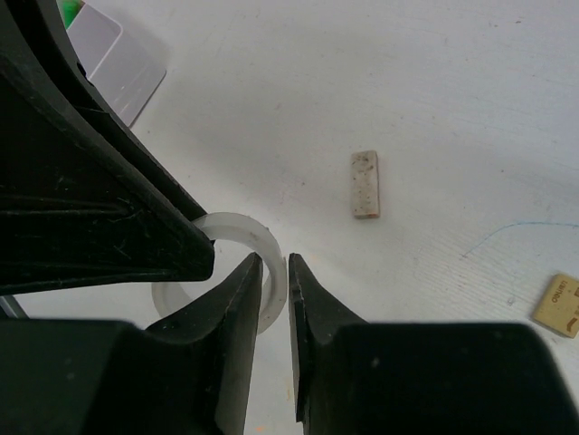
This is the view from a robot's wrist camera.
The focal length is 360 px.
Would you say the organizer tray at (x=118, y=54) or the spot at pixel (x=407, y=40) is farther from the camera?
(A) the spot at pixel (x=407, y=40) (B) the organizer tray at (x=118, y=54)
(B) the organizer tray at (x=118, y=54)

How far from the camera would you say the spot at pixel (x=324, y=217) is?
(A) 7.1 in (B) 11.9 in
(B) 11.9 in

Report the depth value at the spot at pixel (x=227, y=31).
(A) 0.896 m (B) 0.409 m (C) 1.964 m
(B) 0.409 m

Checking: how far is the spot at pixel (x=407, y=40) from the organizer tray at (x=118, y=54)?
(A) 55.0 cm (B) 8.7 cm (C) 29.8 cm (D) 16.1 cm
(C) 29.8 cm

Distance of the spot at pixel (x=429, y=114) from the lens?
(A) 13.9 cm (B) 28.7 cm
(B) 28.7 cm

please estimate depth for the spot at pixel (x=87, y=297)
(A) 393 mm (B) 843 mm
(A) 393 mm

